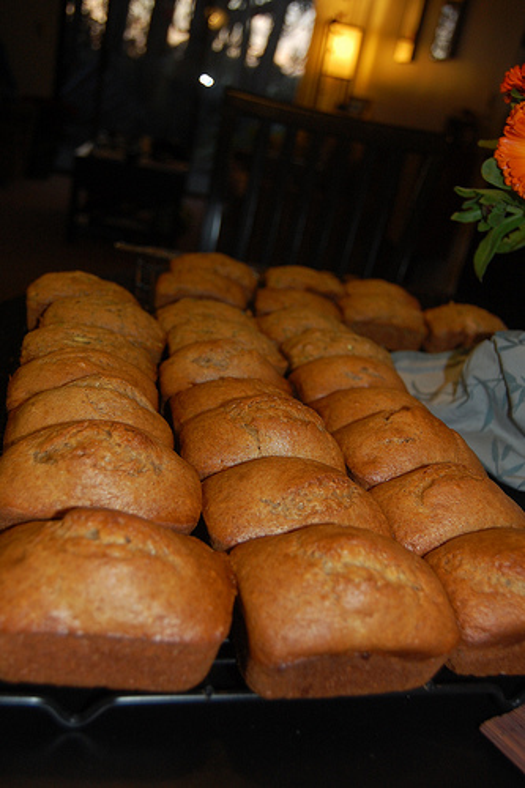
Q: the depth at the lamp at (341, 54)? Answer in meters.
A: ~4.018 m
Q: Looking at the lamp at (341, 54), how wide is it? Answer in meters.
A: ~0.165 m
